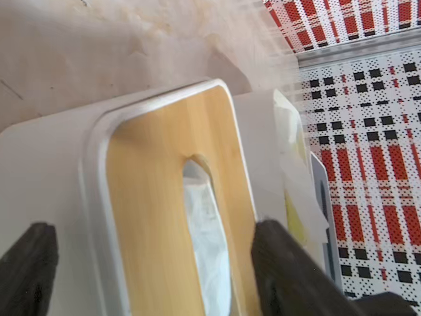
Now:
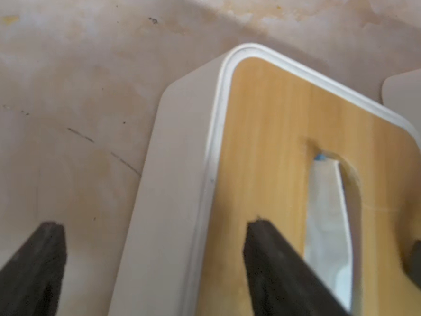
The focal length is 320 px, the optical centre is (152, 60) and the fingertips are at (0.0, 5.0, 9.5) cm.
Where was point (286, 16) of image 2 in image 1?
[171, 34]
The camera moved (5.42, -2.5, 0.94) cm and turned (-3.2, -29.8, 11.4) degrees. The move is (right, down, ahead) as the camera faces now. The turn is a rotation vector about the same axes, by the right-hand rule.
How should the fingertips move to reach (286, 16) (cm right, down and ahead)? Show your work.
In image 1: (171, 34)
Lens distortion: small
Without the rotation = (171, 34) rotated by (3.2, 29.8, -11.4) degrees = (352, -14)
Parallax in x = 352 - 286 = 66 px
Pixels from centre = 352 - 152 = 200 px
Depth = (focal length * move right - pixels from centre * move ahead) / parallax = (320 * 5.42 - 200 * 0.94) / 66 = (1734.4 - 188) / 66 = 1546.4 / 66 = 23.4 cm
Right of the camera: about 9.7 cm
Down from the camera: about -2.9 cm
From the fingertips = (right, down, depth) - fingertips = (9.7, -2.9, 23.4) - (0.0, 5.0, 9.5) = (9.7, -7.9, 13.9) cm
Between the fingers? no
